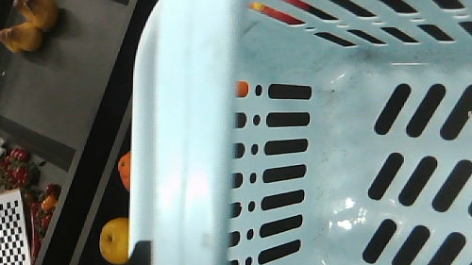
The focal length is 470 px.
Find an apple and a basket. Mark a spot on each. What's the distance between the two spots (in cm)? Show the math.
Apple: at (114, 233), depth ~ 80.7 cm
Basket: at (349, 148), depth ~ 29.7 cm
Gap across the image ~ 25.8 cm
Depth gap = 80.7 - 29.7 = 51.0 cm
Total distance = sqrt(gap across the image**2 + depth gap**2) = sqrt(25.8**2 + 51.0**2) = 57.2 cm
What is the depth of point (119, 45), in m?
0.896
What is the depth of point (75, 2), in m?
1.167
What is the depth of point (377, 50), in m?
0.270
